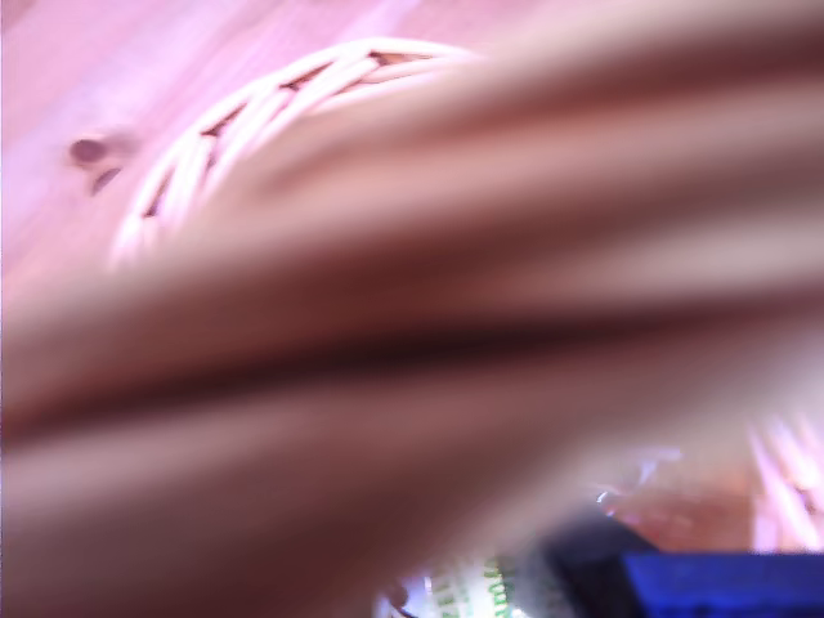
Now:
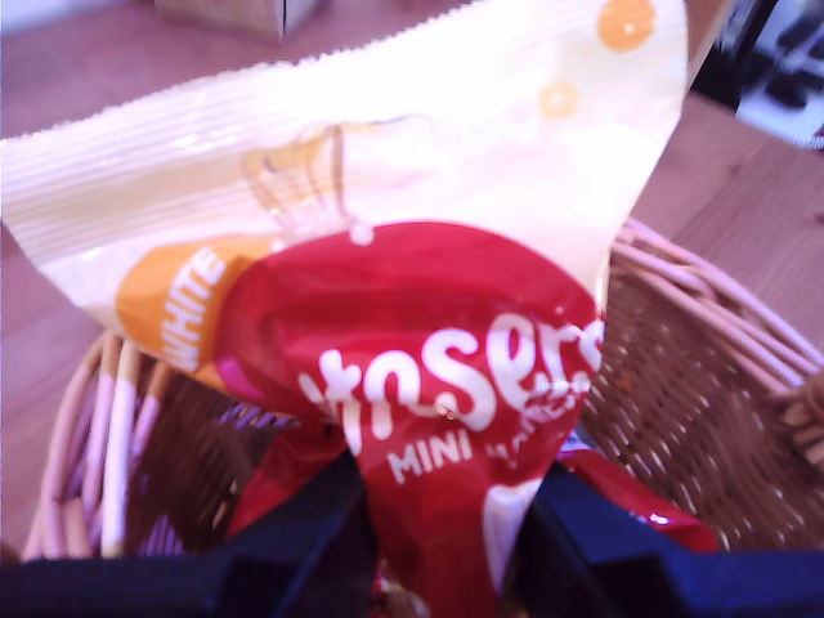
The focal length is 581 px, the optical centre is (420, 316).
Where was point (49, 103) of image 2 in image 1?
out of view
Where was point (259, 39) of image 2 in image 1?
out of view
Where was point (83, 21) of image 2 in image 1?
out of view
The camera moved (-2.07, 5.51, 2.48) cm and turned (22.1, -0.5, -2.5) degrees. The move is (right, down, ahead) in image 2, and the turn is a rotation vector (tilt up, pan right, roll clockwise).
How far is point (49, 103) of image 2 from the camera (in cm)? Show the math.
Match in image 1: out of view, so can't triangulate
Depth ~ 30.3 cm
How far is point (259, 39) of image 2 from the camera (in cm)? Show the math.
Match in image 1: out of view, so can't triangulate
Depth ~ 34.9 cm
